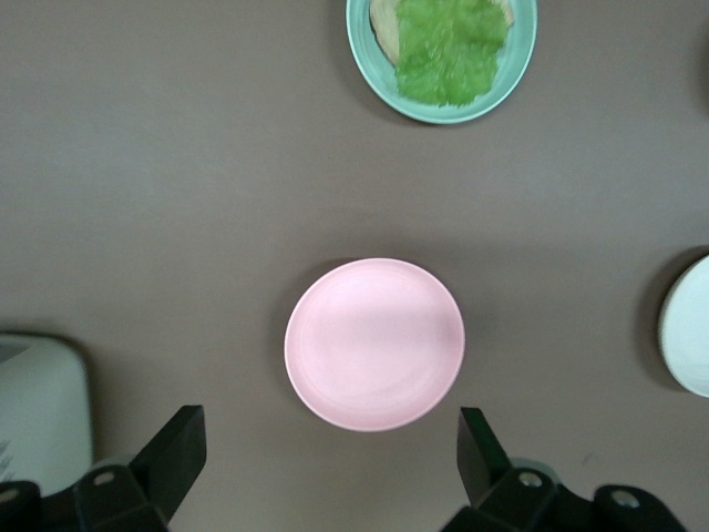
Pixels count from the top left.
[request] The light blue plate at [513, 58] remains still. In the picture, must the pink plate at [374, 335] travel down or up to get to it?
[reply] up
[request] Which horizontal direction in the frame should the gripper slide to get away from the pink plate at [374, 335]?
[reply] left
[request] What horizontal direction, left or right, takes the light blue plate at [513, 58] to the pink plate at [374, 335] in this picture?
[reply] left
[request] Would the gripper fingertips undershoot the light blue plate at [513, 58] given a forward move of 20 inches? (Y/N)
[reply] N
